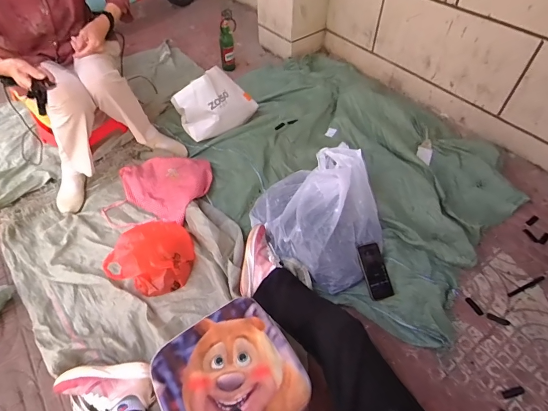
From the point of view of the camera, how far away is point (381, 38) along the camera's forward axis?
167.8 centimetres

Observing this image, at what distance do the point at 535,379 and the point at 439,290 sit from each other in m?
0.307

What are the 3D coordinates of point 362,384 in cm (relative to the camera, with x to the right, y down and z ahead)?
(16.4, 33.2, 64.3)

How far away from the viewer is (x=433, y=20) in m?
1.450

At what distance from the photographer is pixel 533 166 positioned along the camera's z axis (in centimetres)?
144.1

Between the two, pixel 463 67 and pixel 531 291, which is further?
pixel 463 67

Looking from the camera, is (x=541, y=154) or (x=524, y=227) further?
(x=541, y=154)

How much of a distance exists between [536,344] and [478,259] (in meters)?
0.281

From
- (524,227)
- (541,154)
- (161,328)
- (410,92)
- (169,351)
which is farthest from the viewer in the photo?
(410,92)

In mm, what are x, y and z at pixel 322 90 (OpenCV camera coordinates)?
(232, -557, 1675)

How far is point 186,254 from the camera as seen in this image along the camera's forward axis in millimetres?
1101

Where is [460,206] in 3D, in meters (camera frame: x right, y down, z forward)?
(0.732, 0.003, 1.370)

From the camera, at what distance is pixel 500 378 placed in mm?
914

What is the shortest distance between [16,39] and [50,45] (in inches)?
3.64

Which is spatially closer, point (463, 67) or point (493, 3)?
point (493, 3)

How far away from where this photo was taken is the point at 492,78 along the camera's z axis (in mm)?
1404

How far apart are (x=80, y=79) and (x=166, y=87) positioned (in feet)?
2.486

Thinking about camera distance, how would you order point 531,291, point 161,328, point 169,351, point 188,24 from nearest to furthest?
point 169,351, point 161,328, point 531,291, point 188,24

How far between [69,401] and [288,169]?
1.017 m

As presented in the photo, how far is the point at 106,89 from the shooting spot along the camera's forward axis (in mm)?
1071

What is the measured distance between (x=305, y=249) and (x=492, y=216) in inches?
30.67

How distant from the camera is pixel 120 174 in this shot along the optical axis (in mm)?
1323

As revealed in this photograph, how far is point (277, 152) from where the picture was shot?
4.671 ft
